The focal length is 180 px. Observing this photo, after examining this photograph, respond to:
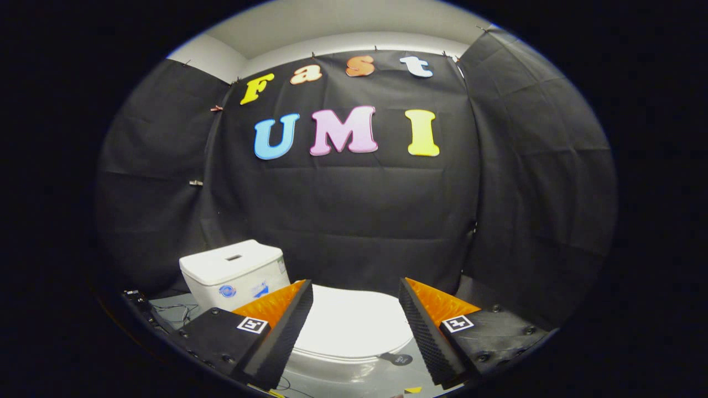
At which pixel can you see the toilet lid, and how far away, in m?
(354, 323), 0.393 m

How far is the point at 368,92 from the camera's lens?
850mm

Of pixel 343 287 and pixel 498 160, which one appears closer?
pixel 498 160

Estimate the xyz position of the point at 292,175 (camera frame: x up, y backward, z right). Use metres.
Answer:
(0.188, -0.905, -0.350)

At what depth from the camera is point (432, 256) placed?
83.5 cm

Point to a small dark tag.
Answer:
(399, 359)

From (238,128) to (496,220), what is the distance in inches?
66.90

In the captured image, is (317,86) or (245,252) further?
(317,86)

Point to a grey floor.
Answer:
[332,384]

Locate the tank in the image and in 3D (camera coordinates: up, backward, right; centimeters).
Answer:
(232, 273), at (-20.1, -35.5, -32.7)

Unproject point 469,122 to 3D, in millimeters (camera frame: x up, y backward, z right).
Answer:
(547, -781, 630)

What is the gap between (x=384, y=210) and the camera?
0.85 meters

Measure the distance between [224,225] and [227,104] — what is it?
1158 mm

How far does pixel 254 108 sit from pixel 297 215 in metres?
0.95

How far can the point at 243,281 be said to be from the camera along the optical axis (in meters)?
0.38

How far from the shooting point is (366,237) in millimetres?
864

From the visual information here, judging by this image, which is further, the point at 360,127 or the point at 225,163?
the point at 225,163

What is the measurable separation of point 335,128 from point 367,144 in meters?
0.21

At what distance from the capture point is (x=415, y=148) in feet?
2.71

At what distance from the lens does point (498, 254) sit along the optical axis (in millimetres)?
651

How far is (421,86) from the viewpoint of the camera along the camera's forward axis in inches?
31.78
